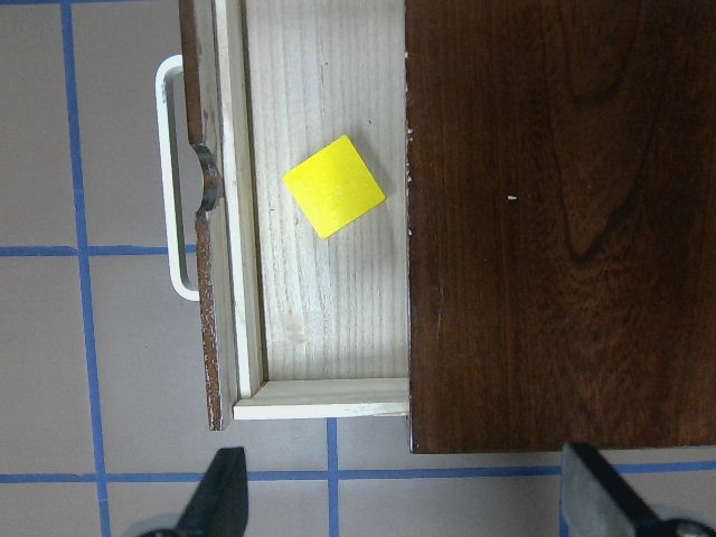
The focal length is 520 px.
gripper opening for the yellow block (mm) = 50
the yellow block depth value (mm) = 334
